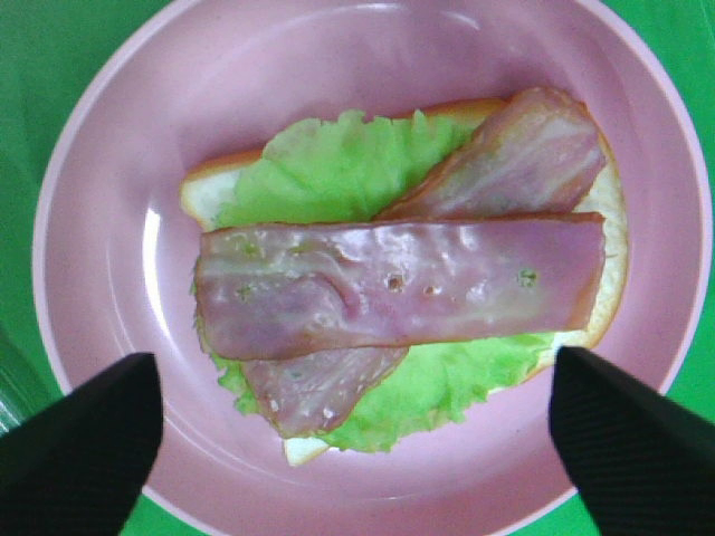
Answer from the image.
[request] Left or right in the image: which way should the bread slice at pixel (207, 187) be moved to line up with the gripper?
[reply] right
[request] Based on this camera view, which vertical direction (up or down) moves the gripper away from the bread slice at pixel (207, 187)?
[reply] down
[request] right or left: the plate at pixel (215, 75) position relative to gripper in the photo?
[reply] left
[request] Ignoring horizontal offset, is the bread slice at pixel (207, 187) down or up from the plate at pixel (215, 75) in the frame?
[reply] down
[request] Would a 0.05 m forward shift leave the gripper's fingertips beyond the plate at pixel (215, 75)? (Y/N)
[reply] N
